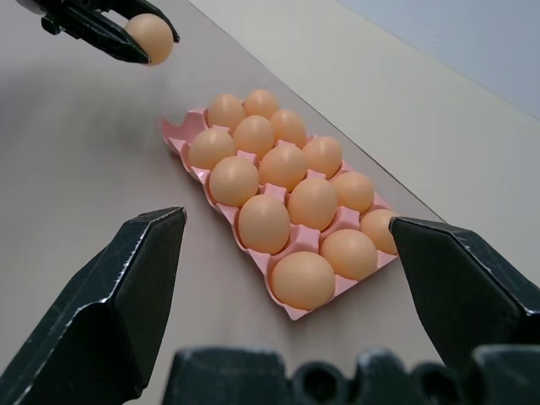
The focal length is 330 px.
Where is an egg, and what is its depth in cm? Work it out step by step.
Position in the image: (302, 278)
Edge pixels: (270, 280), (334, 280)
Size in the image = 334 - 270 = 64 px
True size ≈ 4.4 cm
Depth = focal length · true size / size in the image = 330 · 4.4 / 64 = 22.7 cm
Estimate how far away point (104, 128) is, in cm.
34.6
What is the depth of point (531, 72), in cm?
53.9
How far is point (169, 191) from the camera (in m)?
0.308
